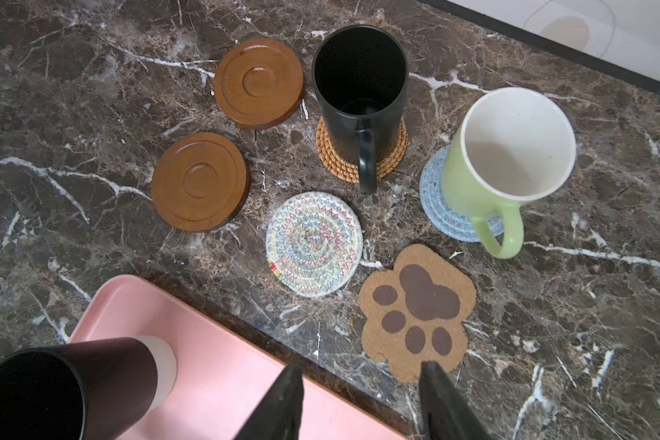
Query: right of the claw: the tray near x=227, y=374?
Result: no
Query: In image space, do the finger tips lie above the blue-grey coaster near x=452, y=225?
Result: No.
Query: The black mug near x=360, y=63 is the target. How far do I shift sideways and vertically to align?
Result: 0.2 centimeters to the right and 9.6 centimeters up in the gripper's frame.
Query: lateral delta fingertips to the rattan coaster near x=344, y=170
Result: Best guess: 1.6 centimeters to the left.
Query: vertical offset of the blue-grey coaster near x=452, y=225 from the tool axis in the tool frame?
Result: In the gripper's own frame, the vertical correction needed to align with the blue-grey coaster near x=452, y=225 is 4.7 centimeters down.
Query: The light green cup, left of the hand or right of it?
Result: I'd say right.
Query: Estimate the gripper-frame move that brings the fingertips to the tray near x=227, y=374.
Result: The TCP reaches the tray near x=227, y=374 after a tool-frame translation of 13.4 centimeters to the left, 16.8 centimeters down and 12.4 centimeters forward.
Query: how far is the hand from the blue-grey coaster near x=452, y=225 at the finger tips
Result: roughly 22.7 centimeters
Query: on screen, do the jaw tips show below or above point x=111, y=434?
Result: In the picture, the jaw tips are above point x=111, y=434.
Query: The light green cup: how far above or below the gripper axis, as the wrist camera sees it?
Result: Just 2.9 centimeters up.
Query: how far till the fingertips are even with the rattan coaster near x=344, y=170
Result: 24.1 centimeters in the pointing direction.
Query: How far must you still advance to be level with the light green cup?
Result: About 18.5 centimeters, forward only.
